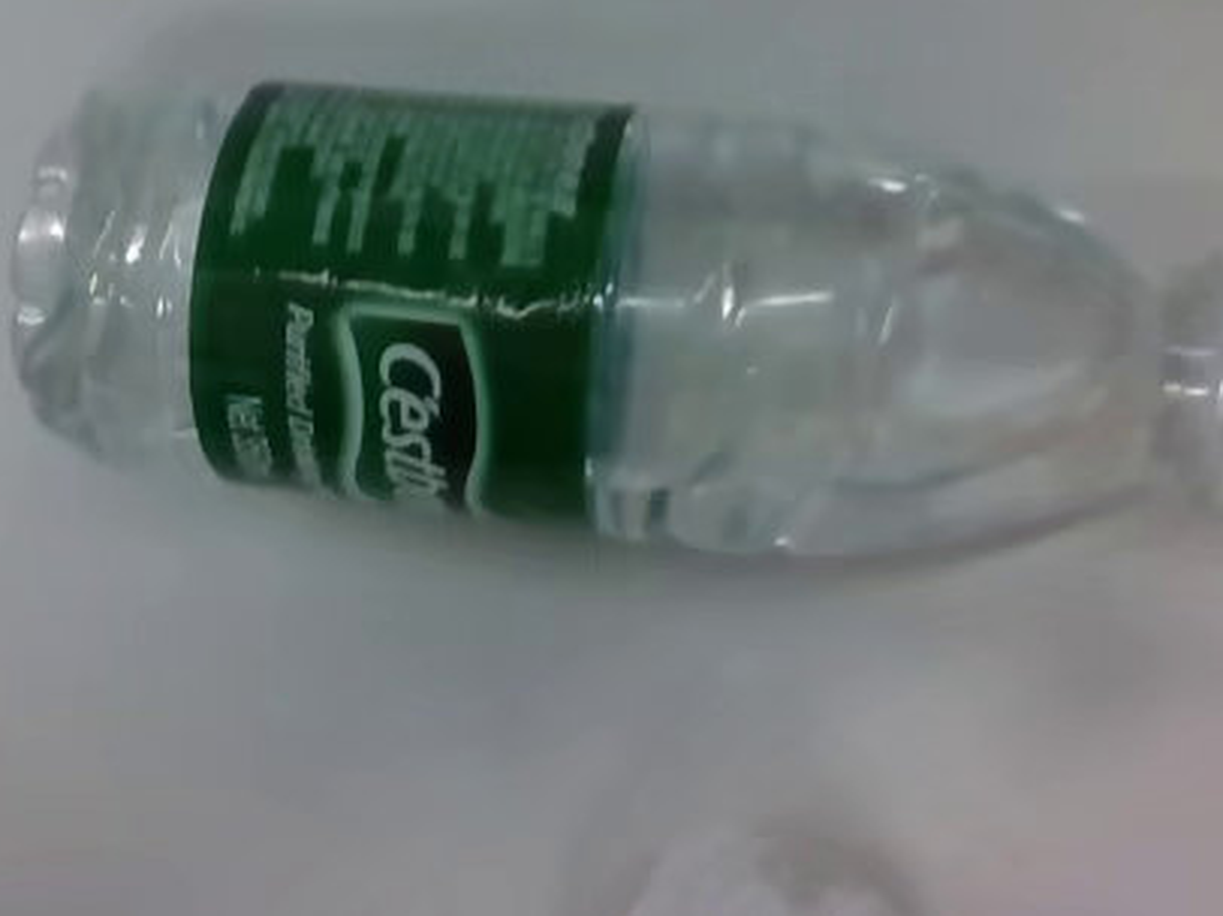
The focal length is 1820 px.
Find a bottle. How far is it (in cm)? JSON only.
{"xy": [703, 332], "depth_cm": 23.9}
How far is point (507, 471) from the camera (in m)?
0.24
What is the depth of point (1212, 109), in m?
0.28
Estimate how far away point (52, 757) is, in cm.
27.9
